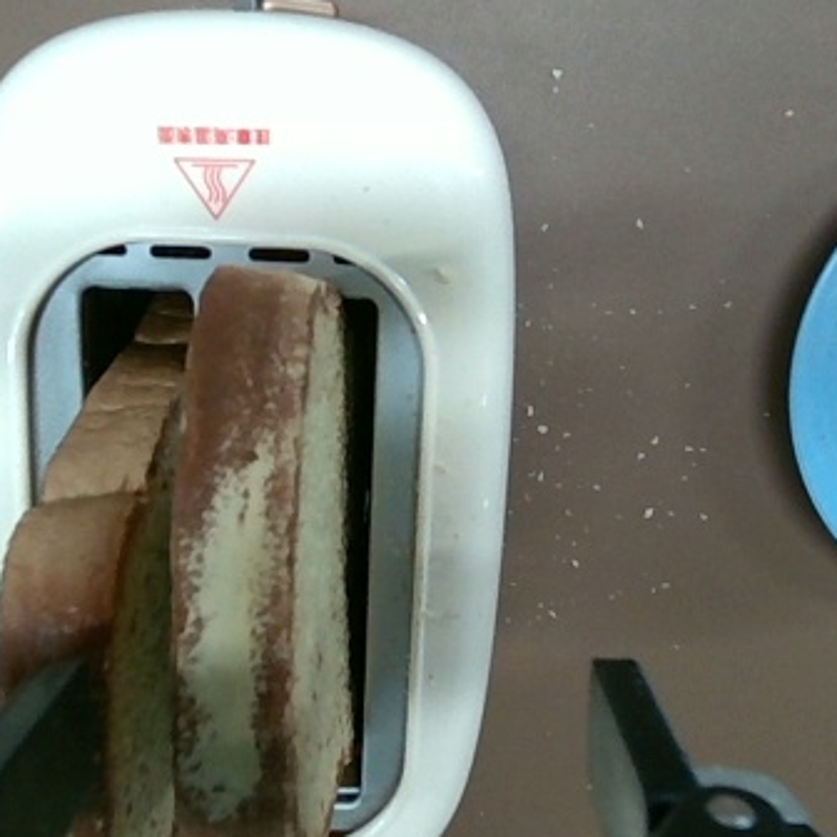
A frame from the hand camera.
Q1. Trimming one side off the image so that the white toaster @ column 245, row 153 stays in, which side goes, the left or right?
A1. right

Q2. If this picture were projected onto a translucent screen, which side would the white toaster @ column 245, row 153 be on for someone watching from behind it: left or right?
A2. right

